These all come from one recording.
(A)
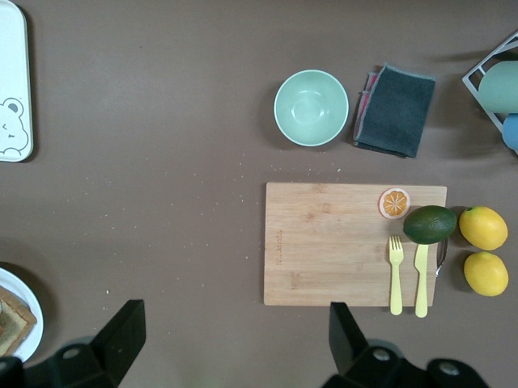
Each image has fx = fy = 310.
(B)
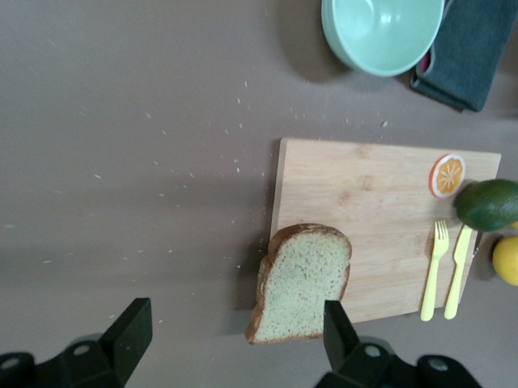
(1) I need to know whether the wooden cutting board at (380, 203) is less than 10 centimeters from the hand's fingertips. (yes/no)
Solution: no
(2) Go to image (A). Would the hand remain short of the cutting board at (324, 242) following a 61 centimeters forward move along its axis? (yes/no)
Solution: no
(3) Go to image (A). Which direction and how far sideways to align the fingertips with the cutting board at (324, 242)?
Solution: right 13.1 centimeters
